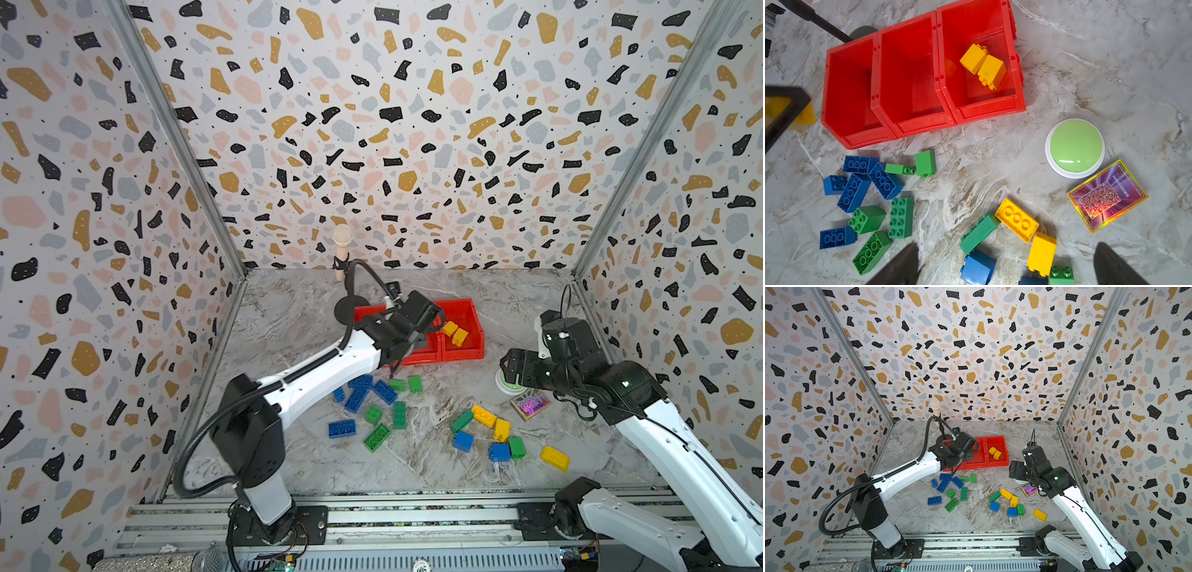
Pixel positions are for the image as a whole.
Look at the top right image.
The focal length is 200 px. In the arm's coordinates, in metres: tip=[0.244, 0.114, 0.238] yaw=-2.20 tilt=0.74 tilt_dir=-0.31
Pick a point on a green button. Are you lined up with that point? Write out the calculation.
Green button: at (1074, 146)
Going straight down, the gripper lands at: (1045, 210)
Gap right in the picture ≈ 0.048 m
Gap up in the picture ≈ 0.086 m
Picture right, in the arm's axes = (cos(yaw), sin(yaw)) = (cos(-2.20), sin(-2.20)) = (-0.589, -0.808)
Picture up, in the arm's axes = (-sin(yaw), cos(yaw)) = (0.808, -0.589)
Move = gap right × picture right + gap up × picture up = 0.048 × (-0.589, -0.808) + 0.086 × (0.808, -0.589) = (0.041, -0.089) m
New position = tip + move = (0.244, 0.114) + (0.041, -0.089) = (0.285, 0.025) m
Distance to move = √(0.041² + (-0.089)²) = 0.098 m
Lined up (within 0.02 m)? 0.098 ≥ 0.02, so no
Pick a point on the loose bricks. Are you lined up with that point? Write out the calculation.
Loose bricks: at (900, 217)
Going straight down, the gripper lands at: (1045, 210)
Gap right in the picture ≈ -0.252 m
Gap up in the picture ≈ -0.013 m
Picture right, in the arm's axes = (cos(yaw), sin(yaw)) = (cos(-2.20), sin(-2.20)) = (-0.589, -0.808)
Picture up, in the arm's axes = (-sin(yaw), cos(yaw)) = (0.808, -0.589)
Move = gap right × picture right + gap up × picture up = -0.252 × (-0.589, -0.808) + (-0.013) × (0.808, -0.589) = (0.138, 0.211) m
New position = tip + move = (0.244, 0.114) + (0.138, 0.211) = (0.382, 0.325) m
Distance to move = √(0.138² + 0.211²) = 0.252 m
Lined up (within 0.02 m)? 0.252 ≥ 0.02, so no
